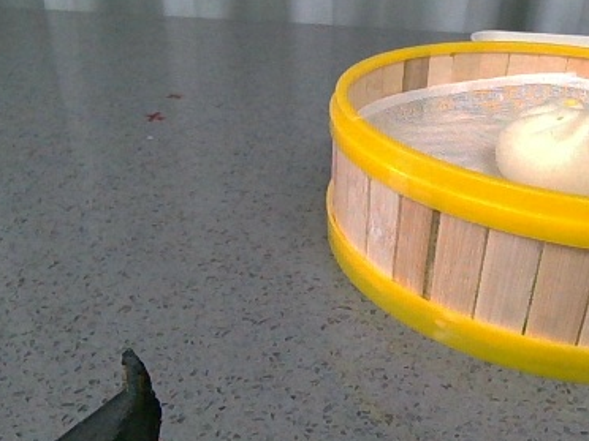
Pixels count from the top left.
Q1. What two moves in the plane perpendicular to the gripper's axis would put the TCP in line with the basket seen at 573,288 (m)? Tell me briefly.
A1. Shift 0.059 metres right and 0.036 metres down.

